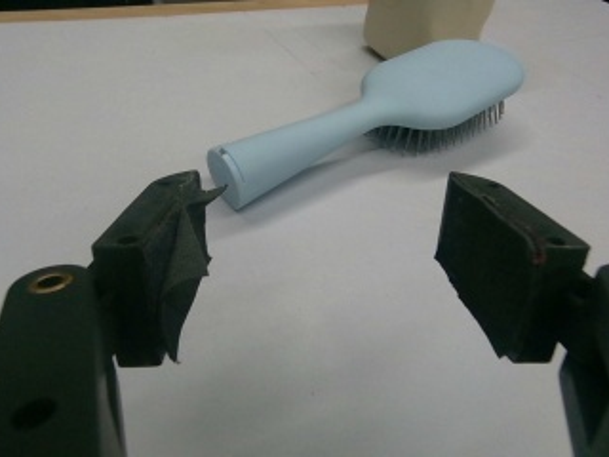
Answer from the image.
the spot at [556, 218] distance to camera: 226 mm
the spot at [484, 99] to the spot at [450, 370] straight line: 170 mm
the spot at [252, 330] depth (from camera): 158 mm
distance from camera to the spot at [450, 370]: 154 mm
measured depth of the spot at [103, 65]: 306 mm
the spot at [94, 330]/the spot at [164, 278] farther from lens: The spot at [164, 278]
